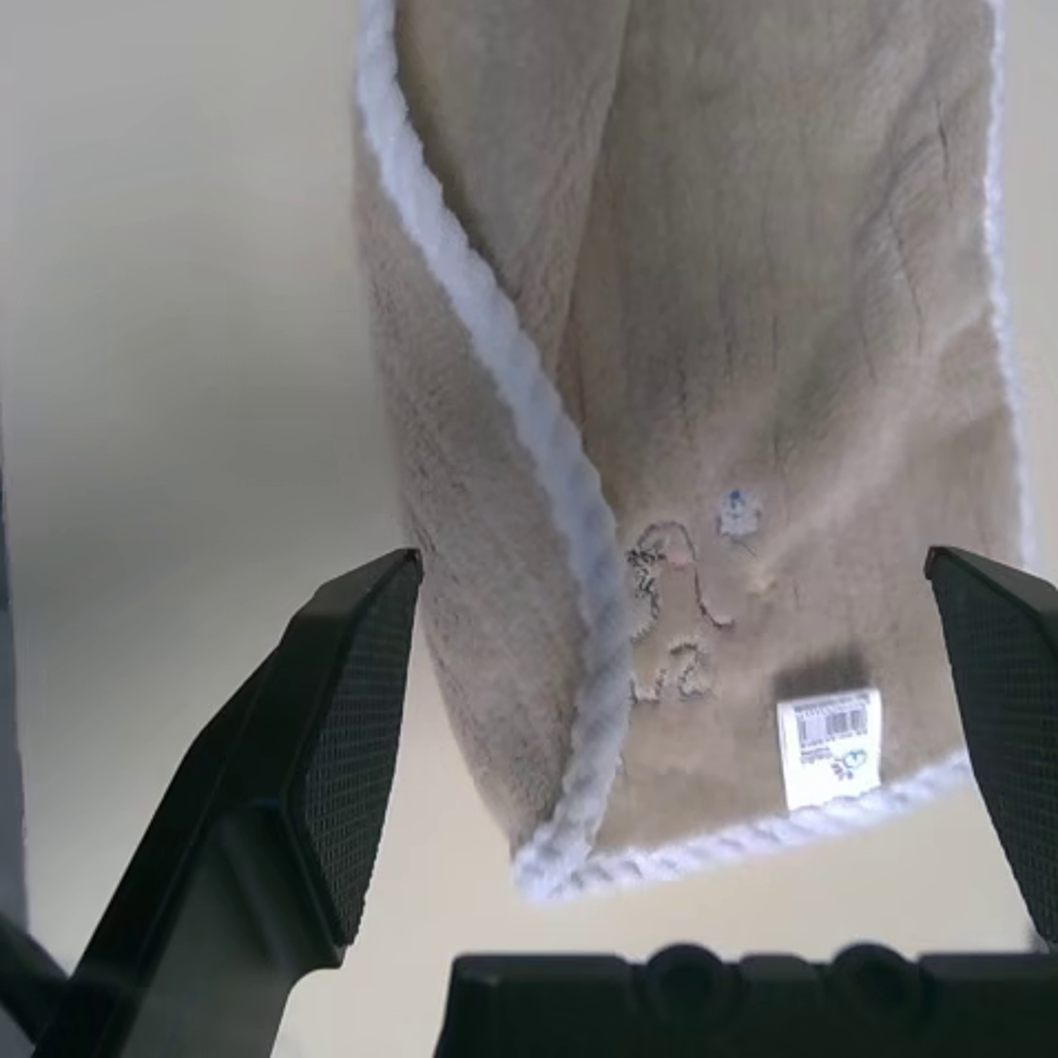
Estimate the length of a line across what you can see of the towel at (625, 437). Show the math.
Real size ≈ 15.7 cm
Endpoints: (397, 451), (1015, 415)
Apparent size = √((1015 - 397)² + (451 - 415)²) = 619 px
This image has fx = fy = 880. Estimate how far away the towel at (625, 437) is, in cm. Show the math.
Distance from the camera = focal length × real size / apparent size = 880 × 15.7 / 619 = 22.3 cm
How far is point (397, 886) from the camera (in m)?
0.21
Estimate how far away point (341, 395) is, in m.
0.19
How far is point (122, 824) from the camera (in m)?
0.20
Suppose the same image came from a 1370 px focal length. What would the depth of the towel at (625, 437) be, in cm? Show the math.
Distance from the camera = focal length × real size / apparent size = 1370 × 15.7 / 619 = 34.7 cm
